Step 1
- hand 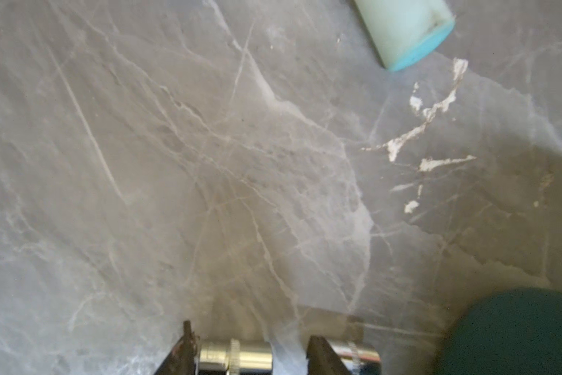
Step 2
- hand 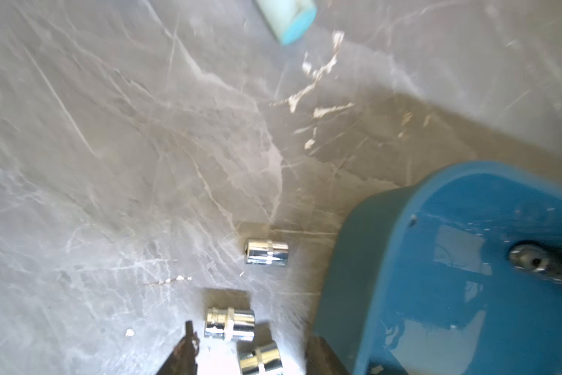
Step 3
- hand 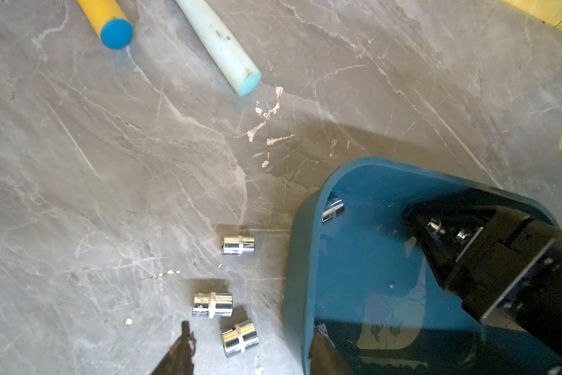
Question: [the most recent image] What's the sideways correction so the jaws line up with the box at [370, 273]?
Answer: 0.113 meters right

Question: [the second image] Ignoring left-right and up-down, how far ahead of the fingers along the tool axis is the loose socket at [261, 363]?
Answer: 0.029 meters

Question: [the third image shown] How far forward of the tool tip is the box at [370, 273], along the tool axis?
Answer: 0.116 meters

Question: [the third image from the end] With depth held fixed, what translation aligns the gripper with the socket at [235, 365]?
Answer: 0.005 meters left / 0.007 meters down

